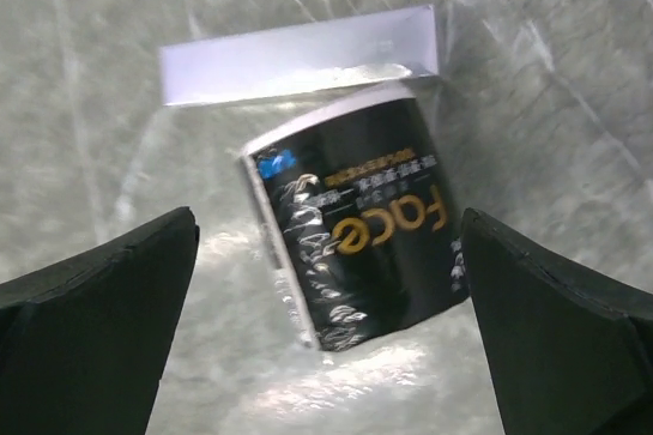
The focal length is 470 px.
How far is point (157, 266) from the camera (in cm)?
11.9
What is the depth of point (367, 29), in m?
0.249
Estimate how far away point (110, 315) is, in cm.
9.6
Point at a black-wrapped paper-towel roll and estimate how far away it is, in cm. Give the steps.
Pixel: (354, 199)
Edge pixels: (320, 110), (399, 328)
Apparent size = √((399 - 320)² + (328 - 110)²) = 232 px
Physical size ≈ 9.9 cm
Depth = focal length × physical size / apparent size = 470 × 9.9 / 232 = 20.1 cm
